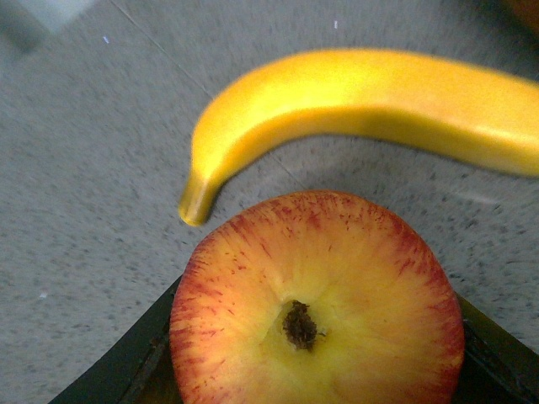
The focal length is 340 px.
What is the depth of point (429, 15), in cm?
19.4
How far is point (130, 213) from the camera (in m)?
0.199
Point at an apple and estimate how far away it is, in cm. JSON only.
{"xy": [313, 299], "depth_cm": 6.4}
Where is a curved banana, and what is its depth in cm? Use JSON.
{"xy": [470, 114], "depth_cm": 13.6}
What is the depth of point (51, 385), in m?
0.175
